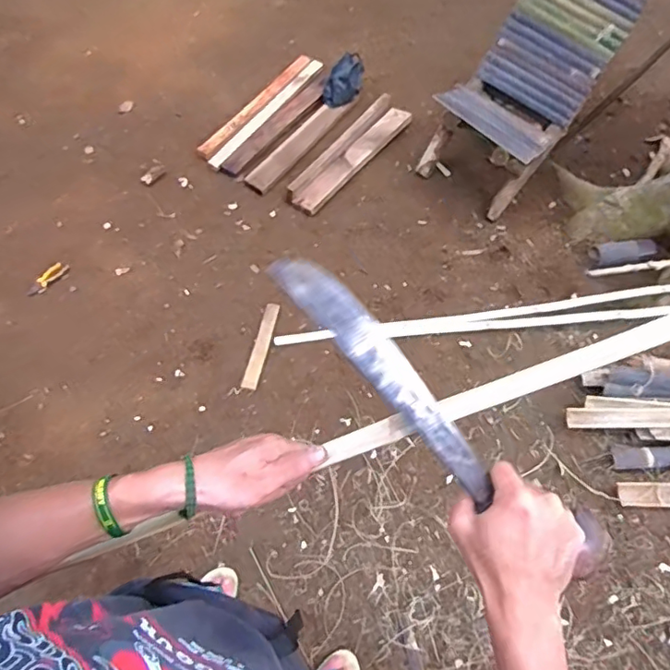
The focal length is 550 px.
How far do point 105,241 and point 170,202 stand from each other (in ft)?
0.948

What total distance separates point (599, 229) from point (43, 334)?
202.6 centimetres

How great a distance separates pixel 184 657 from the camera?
0.424 meters

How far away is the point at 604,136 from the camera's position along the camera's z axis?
8.070ft

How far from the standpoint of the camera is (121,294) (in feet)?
6.139

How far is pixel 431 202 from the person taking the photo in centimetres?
219.9

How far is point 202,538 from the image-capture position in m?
1.459

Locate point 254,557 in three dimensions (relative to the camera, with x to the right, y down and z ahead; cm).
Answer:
(-21.5, 59.3, 145.3)

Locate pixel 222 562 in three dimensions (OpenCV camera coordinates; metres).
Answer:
(-0.294, 0.596, 1.429)

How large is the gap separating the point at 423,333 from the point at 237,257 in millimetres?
717

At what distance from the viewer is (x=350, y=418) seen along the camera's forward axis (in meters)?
1.680

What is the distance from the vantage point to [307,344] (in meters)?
1.795

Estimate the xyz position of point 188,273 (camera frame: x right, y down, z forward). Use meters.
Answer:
(-0.518, -0.218, 1.934)

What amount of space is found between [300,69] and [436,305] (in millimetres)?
1341

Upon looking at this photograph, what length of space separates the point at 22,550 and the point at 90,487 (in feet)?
0.213

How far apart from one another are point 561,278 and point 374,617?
1338mm

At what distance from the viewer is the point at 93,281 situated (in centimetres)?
188.1

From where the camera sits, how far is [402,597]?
1.416 metres

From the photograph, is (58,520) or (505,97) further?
(505,97)

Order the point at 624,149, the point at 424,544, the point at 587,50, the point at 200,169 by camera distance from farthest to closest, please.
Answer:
the point at 624,149 > the point at 200,169 > the point at 587,50 > the point at 424,544

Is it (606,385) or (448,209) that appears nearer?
(606,385)

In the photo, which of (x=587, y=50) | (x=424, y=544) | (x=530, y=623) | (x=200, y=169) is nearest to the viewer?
(x=530, y=623)

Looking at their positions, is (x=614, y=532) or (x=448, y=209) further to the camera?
(x=448, y=209)
